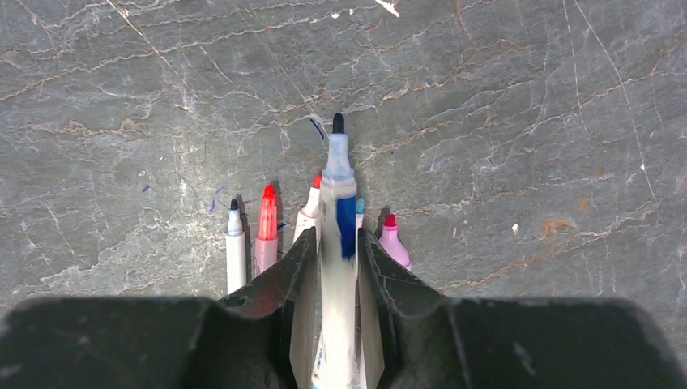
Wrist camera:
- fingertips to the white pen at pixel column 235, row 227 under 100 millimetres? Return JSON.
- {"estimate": true}
